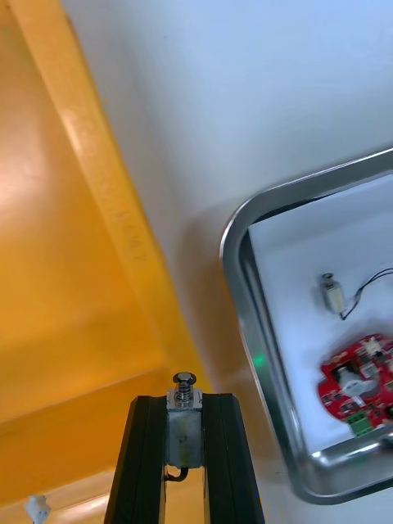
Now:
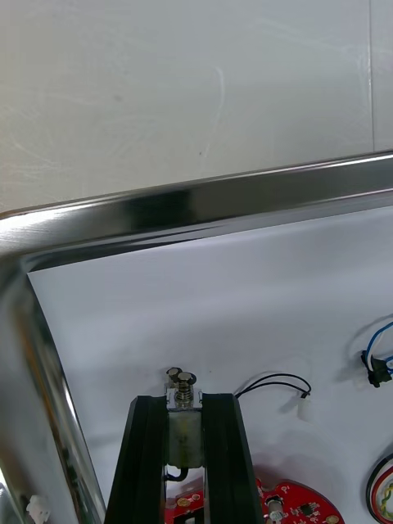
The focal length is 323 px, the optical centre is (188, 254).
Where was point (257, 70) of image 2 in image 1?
[363, 88]
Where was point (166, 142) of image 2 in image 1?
[315, 139]
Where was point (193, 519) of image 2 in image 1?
[344, 368]
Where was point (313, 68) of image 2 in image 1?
out of view
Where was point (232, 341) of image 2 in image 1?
[358, 252]
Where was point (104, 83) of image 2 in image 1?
[280, 112]
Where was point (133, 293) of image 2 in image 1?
[301, 230]
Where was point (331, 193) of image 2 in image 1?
out of view
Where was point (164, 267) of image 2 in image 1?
[318, 212]
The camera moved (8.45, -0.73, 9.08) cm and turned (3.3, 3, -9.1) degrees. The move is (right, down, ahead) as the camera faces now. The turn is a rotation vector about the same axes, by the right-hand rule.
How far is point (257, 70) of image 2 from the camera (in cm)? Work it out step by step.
In image 1: (363, 88)
Lens distortion: small
With the camera's turn undone = (363, 88) rotated by (-3.3, -3, 9.1) degrees = (359, 142)
Parallax in x = 359 - 257 = 102 px
Pixels from centre = 359 - 188 = 171 px
Depth = (focal length * move right - pixels from centre * move ahead) / parallax = (323 * 8.45 - 171 * 9.08) / 102 = (2729.35 - 1552.68) / 102 = 1176.67 / 102 = 11.5 cm
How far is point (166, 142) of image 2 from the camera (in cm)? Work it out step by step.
In image 1: (315, 139)
Lens distortion: small
With the camera's turn undone = (315, 139) rotated by (-3.3, -3, 9.1) degrees = (308, 181)
Parallax in x = 308 - 166 = 142 px
Pixels from centre = 308 - 188 = 120 px
Depth = (focal length * move right - pixels from centre * move ahead) / parallax = (323 * 8.45 - 120 * 9.08) / 142 = (2729.35 - 1089.6) / 142 = 1639.75 / 142 = 11.5 cm
